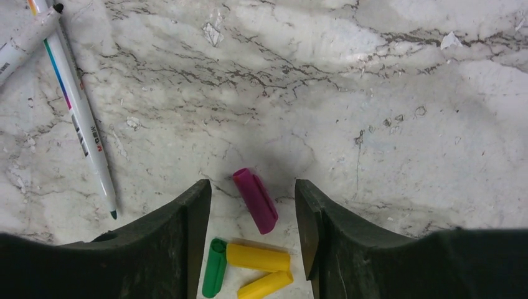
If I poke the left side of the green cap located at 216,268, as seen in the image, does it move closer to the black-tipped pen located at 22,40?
no
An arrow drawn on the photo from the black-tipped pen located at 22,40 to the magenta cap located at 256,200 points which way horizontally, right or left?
right
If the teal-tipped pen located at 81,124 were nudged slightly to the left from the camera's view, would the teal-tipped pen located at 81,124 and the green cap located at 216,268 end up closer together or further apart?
further apart
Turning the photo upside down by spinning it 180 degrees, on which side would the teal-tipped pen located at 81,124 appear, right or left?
right
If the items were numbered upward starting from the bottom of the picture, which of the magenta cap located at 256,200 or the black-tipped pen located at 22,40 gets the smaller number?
the magenta cap
